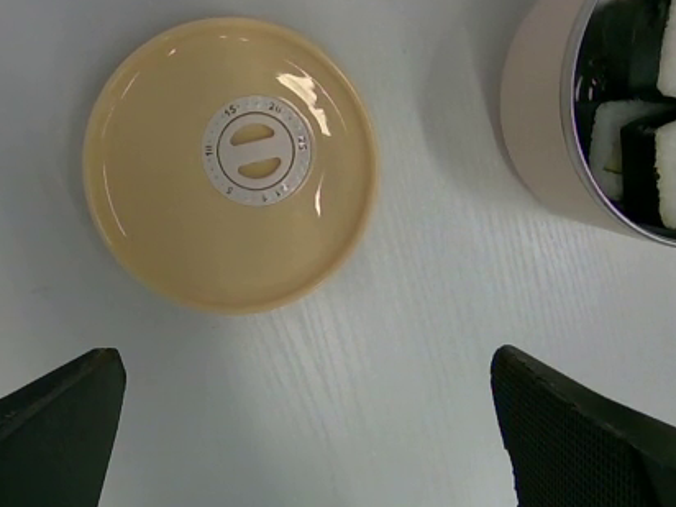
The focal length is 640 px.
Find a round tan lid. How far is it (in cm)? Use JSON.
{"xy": [230, 161], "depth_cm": 25.4}
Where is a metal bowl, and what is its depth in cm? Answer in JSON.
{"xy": [535, 82], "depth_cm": 23.5}
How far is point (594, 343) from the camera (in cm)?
30.1
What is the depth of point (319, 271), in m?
0.270
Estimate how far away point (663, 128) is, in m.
0.231
